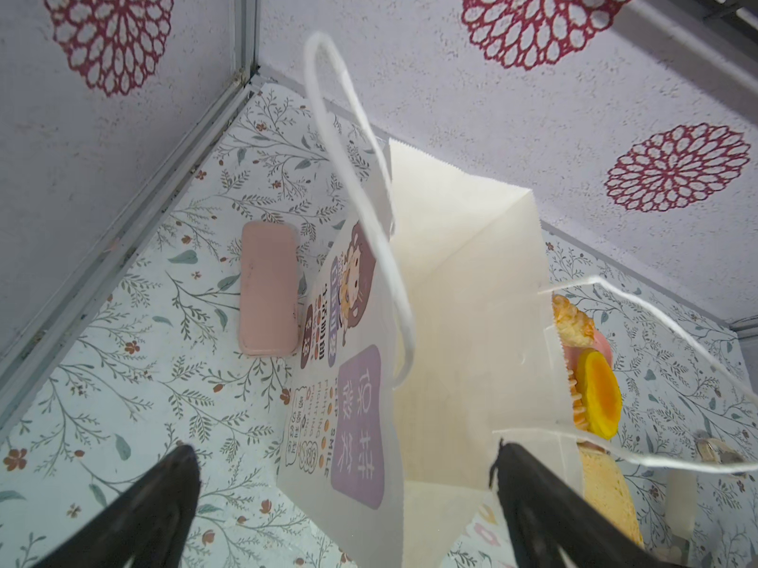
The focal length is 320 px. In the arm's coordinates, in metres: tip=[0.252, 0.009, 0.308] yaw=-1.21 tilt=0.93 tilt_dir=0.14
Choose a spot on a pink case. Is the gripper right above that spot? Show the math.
Pink case: at (269, 328)
Where the gripper would land: (273, 447)
Offset right in the image ≈ -0.017 m
Offset up in the image ≈ 0.119 m
Image right, in the arm's axes = (cos(yaw), sin(yaw)) = (cos(-1.21), sin(-1.21)) = (0.353, -0.936)
Image up, in the arm's axes = (-sin(yaw), cos(yaw)) = (0.936, 0.353)
Move = offset right · image right + offset up · image up = -0.017 · (0.353, -0.936) + 0.119 · (0.936, 0.353) = (0.105, 0.058) m
Target = tip + move = (0.252, 0.009) + (0.105, 0.058) = (0.357, 0.067) m
Length of the move = √(0.105² + 0.058²) = 0.120 m
Lined up (within 0.02 m)? 0.120 ≥ 0.02, so no
